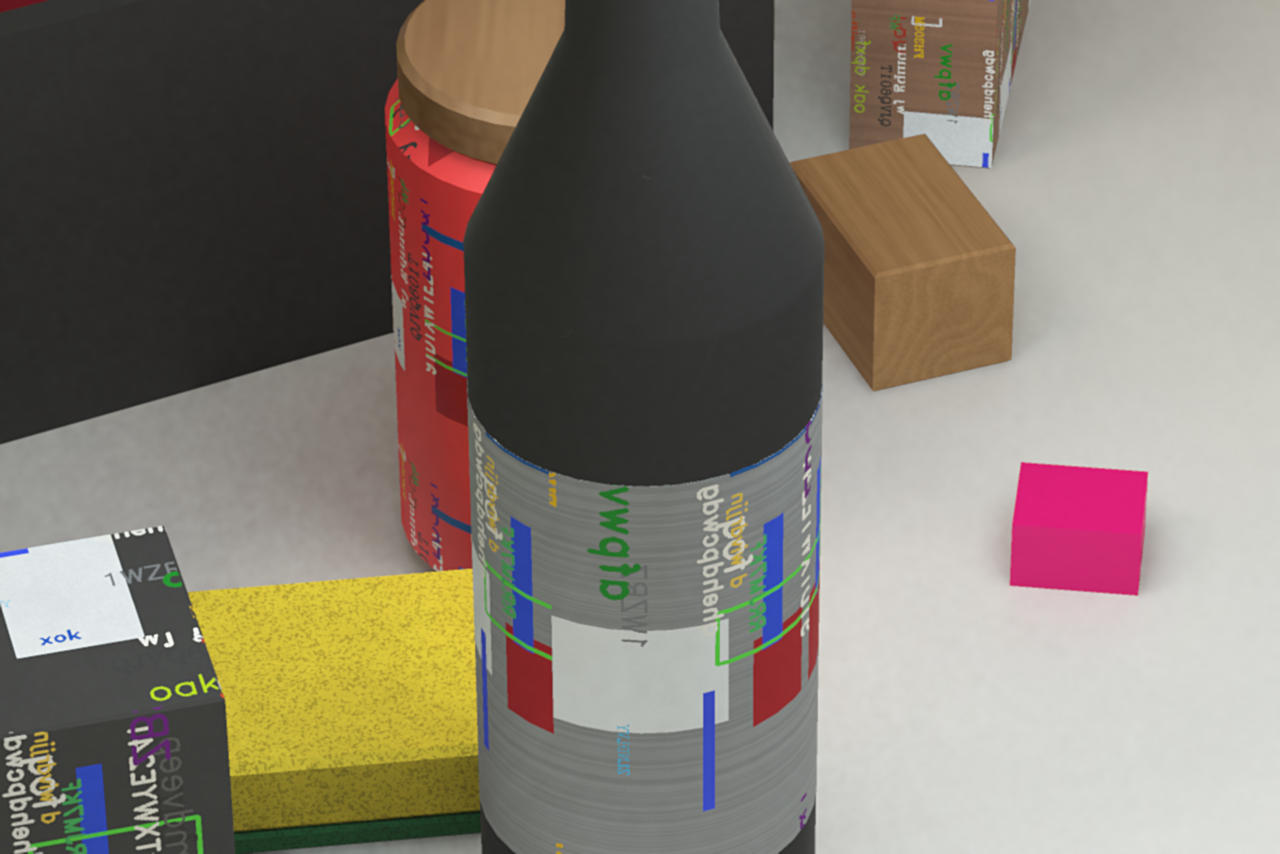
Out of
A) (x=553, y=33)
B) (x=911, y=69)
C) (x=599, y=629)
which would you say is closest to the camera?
(x=599, y=629)

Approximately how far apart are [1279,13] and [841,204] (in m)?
0.21

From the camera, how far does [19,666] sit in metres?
1.19

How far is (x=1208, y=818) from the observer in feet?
4.26

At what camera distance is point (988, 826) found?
4.255 ft

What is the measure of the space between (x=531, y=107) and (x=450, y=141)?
0.508ft

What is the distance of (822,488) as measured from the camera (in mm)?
1408

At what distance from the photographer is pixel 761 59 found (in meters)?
1.48

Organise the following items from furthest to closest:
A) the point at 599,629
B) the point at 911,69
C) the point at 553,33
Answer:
the point at 911,69 > the point at 553,33 > the point at 599,629

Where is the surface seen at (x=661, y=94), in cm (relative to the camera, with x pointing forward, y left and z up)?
(112.2, -0.4, 6.7)

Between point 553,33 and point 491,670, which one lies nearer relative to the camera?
point 491,670

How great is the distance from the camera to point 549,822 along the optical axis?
1213 mm

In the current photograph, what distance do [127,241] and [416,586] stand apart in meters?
0.14

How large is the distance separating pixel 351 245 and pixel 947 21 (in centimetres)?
18.1

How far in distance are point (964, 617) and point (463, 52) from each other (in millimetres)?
191

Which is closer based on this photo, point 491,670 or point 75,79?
point 491,670

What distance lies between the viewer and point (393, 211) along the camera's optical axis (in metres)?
1.33

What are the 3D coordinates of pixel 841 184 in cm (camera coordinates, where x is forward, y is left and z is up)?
(145.6, -5.3, 6.4)

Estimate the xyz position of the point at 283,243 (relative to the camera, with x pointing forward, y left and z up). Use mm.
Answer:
(1434, 92, 48)

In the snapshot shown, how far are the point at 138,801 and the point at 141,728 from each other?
0.77 inches

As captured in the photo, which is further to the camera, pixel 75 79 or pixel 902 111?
pixel 902 111

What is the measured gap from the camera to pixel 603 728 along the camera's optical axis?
1191 mm

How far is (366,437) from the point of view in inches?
56.20
